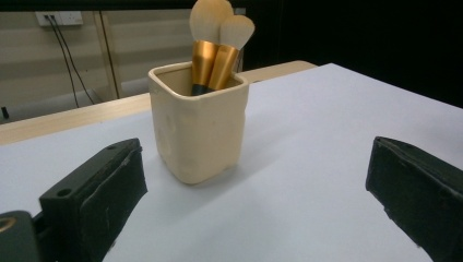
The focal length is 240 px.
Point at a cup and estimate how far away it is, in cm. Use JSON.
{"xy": [198, 122], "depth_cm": 20.9}
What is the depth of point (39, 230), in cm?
5.6
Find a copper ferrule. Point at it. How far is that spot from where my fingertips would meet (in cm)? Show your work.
Where the fingertips would meet: pixel (251, 146), depth ≈ 11.4 cm
Copper ferrule: pixel (204, 48), depth ≈ 24.8 cm
Forward = object depth - fingertip depth = 24.8 - 11.4 = 13.4 cm
Right of the fingertips ≈ -3.8 cm
Down from the fingertips ≈ -9.4 cm
Total distance = sqrt(forward^2 + right^2 + down^2) = sqrt(13.4^2 + (-3.8)^2 + (-9.4)^2) = 16.8 cm
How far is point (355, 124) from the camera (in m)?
0.398
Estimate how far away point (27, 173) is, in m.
0.256
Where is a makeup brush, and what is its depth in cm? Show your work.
Position in the image: (237, 27)
Edges: (208, 83), (243, 16)
Apparent size = sqrt((243 - 208)^2 + (83 - 16)^2) = 76 px
True size ≈ 7.4 cm
Depth = focal length * true size / apparent size = 240 * 7.4 / 76 = 23.4 cm
